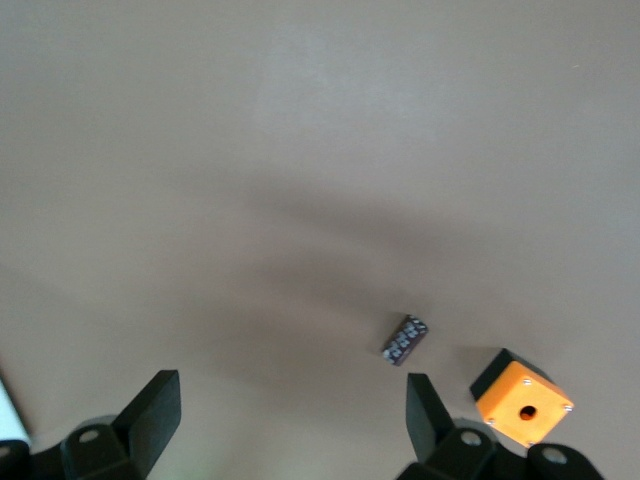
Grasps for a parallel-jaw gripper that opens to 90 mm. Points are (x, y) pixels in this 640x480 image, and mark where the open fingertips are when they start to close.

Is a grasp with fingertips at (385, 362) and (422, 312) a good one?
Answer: Yes

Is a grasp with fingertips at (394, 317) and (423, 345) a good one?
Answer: Yes

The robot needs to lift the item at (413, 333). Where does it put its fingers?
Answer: [[380, 361], [428, 314]]

